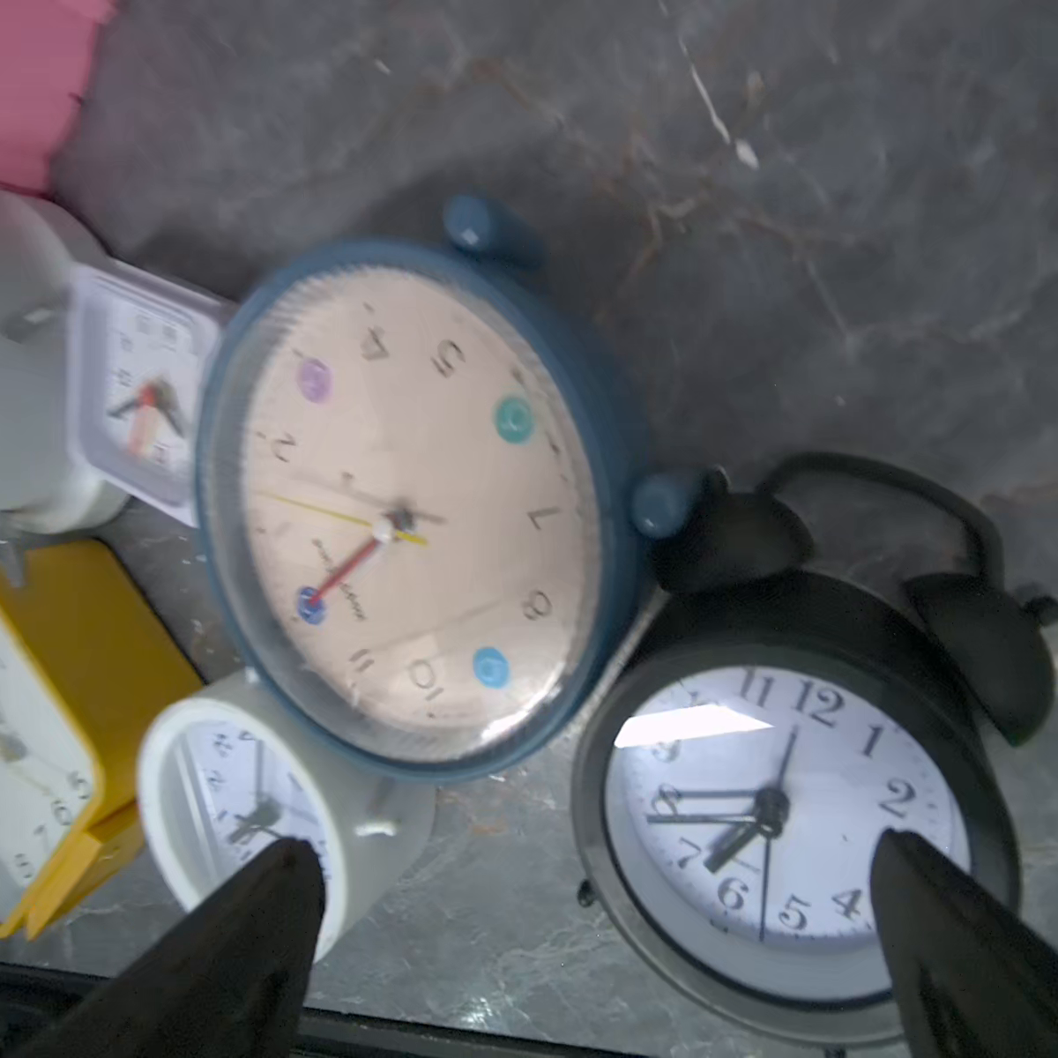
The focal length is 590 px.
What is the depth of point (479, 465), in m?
0.138
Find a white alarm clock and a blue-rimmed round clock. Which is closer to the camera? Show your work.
White alarm clock: at (246, 780), depth ≈ 18.5 cm
Blue-rimmed round clock: at (422, 435), depth ≈ 14.2 cm
Compare the depths: 14.2 < 18.5
Answer: blue-rimmed round clock
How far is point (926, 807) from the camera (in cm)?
10.8
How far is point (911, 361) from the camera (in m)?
0.129
